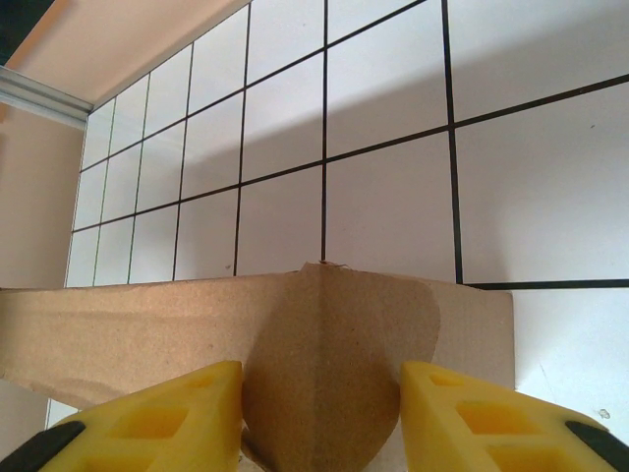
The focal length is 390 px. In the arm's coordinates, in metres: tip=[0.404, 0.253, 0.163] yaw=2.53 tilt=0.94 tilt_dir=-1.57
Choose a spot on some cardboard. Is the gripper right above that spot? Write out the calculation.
Cardboard: pixel (321, 334)
Where the gripper would land: (322, 383)
Gap right in the image ≈ 0.012 m
Gap up in the image ≈ 0.011 m
Image right, in the arm's axes = (cos(yaw), sin(yaw)) = (cos(2.53), sin(2.53)) = (-0.819, 0.574)
Image up, in the arm's axes = (-sin(yaw), cos(yaw)) = (-0.574, -0.819)
Move = gap right × image right + gap up × image up = 0.012 × (-0.819, 0.574) + 0.011 × (-0.574, -0.819) = (-0.016, -0.002) m
Target = tip + move = (0.404, 0.253) + (-0.016, -0.002) = (0.388, 0.251) m
Distance to move = √((-0.016)² + (-0.002)²) = 0.016 m
Lined up (within 0.02 m)? 0.016 < 0.02, so yes
